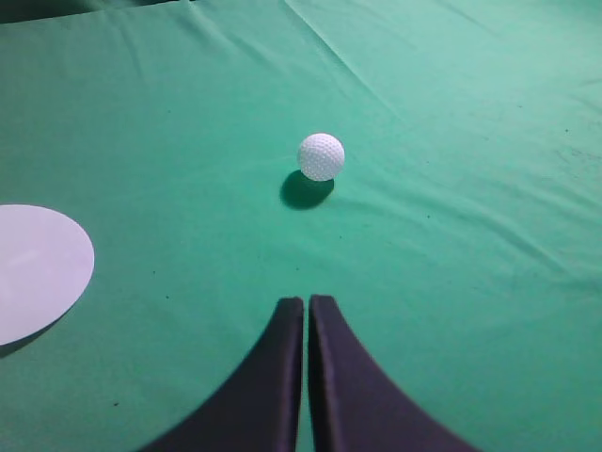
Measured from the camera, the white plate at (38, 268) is 0.316 meters away.
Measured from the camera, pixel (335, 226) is 0.363 meters away.
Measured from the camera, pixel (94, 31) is 0.565 meters away.
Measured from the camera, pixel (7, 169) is 0.391 meters away.
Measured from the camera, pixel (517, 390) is 0.280 meters away.
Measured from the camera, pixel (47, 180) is 0.383 meters away.
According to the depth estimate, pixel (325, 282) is 0.327 meters from the camera.
